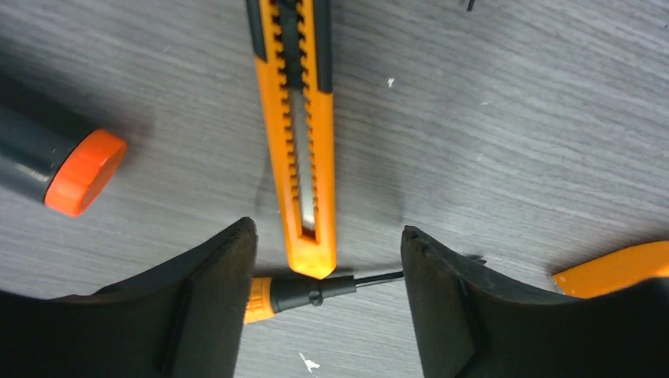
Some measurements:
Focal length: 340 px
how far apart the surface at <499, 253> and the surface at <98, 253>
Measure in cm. around 20.1cm
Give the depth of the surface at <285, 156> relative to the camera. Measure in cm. around 12.4cm
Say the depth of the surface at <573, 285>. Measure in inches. around 6.5in
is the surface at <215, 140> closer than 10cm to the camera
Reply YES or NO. NO
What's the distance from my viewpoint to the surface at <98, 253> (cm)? around 16.9cm
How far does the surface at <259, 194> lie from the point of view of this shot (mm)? around 150mm
